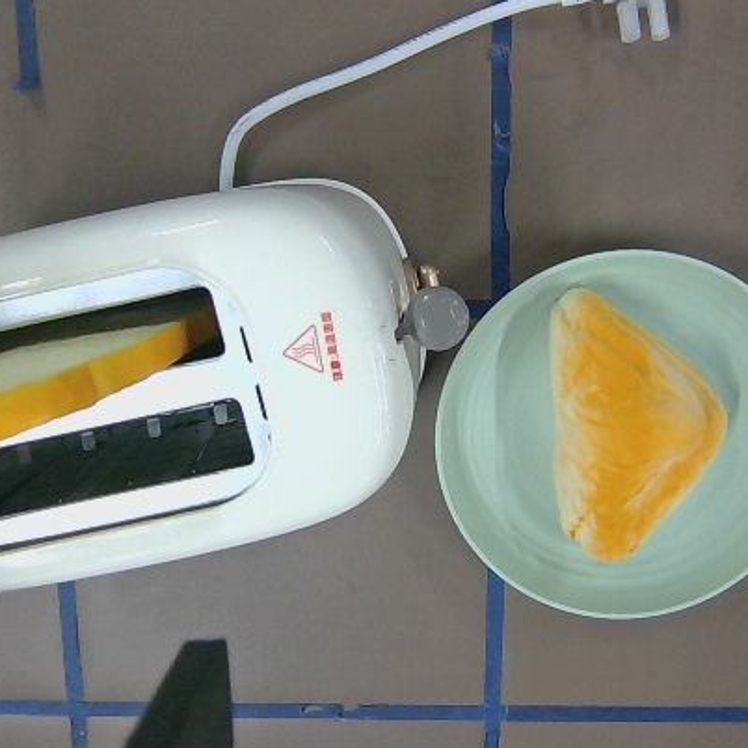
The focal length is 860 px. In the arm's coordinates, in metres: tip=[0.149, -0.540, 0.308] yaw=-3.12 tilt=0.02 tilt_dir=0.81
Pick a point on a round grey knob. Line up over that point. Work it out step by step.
Round grey knob: at (434, 319)
Going straight down, the gripper lands at: (457, 391)
Gap right in the picture ~ -0.010 m
Gap up in the picture ~ 0.048 m
Picture right, in the arm's axes = (cos(yaw), sin(yaw)) = (cos(-3.12), sin(-3.12)) = (-1.000, -0.022)
Picture up, in the arm's axes = (-sin(yaw), cos(yaw)) = (0.022, -1.000)
Move = gap right * picture right + gap up * picture up = -0.010 * (-1.000, -0.022) + 0.048 * (0.022, -1.000) = (0.011, -0.048) m
Goal = tip + move = (0.149, -0.540) + (0.011, -0.048) = (0.160, -0.588) m
Distance to move = sqrt(0.011**2 + (-0.048)**2) = 0.049 m
Lined up before moving (within 0.02 m)? 0.049 >= 0.02, so no
